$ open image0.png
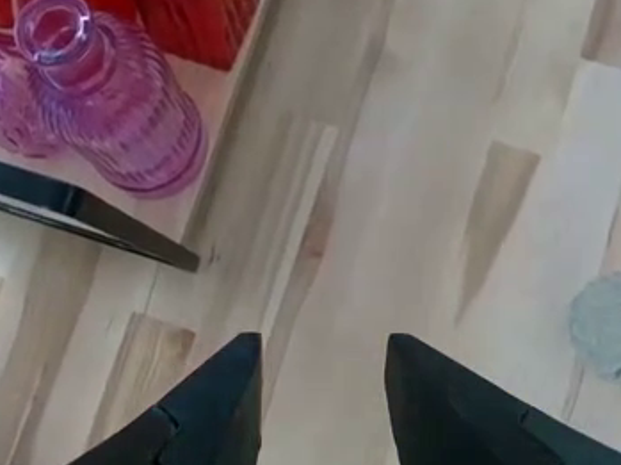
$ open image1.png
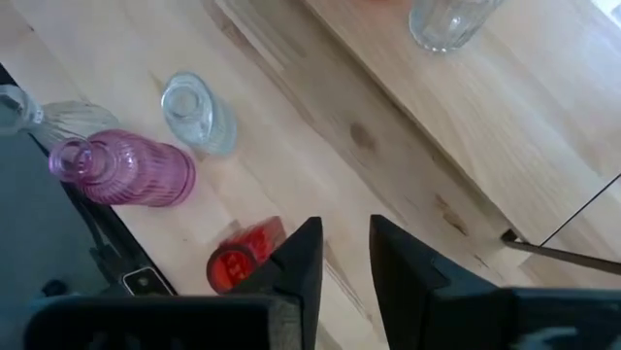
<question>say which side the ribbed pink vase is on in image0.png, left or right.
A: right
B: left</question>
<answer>B</answer>
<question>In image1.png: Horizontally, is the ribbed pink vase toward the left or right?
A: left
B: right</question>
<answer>A</answer>
